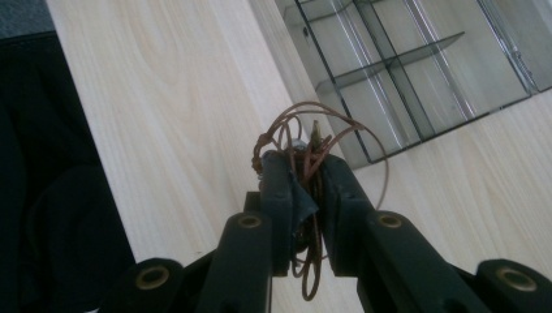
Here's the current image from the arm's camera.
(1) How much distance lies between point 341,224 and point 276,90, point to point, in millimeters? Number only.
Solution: 153
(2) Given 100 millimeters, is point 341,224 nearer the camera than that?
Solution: yes
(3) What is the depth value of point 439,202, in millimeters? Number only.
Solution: 209
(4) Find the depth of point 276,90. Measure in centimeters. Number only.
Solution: 21.1
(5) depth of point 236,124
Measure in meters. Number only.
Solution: 0.203
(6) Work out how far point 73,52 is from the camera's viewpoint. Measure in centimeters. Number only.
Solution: 20.0
